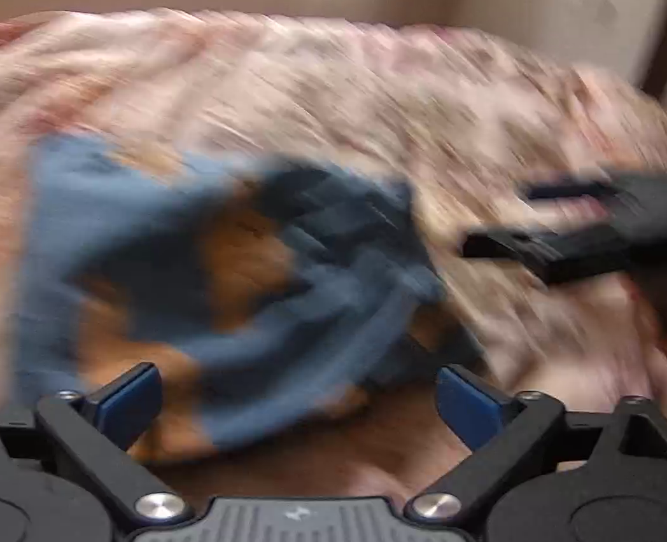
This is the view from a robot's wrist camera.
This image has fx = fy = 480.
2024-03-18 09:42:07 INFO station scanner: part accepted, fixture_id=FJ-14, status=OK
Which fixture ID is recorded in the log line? The recorded fixture ID is FJ-14.
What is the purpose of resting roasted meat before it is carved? Resting allows the juices to redistribute so that the meat loses less moisture when it is carved.
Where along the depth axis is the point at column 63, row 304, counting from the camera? 16.5 cm
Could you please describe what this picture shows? The picture is a blurred view past a dark gripper with two jaws, showing a blue and orange-brown patterned cloth item lying on a pinkish, patterned fabric surface, with another black gripper-like device at the right.
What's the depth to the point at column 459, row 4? 158.0 cm
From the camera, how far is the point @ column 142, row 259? 18.8 cm
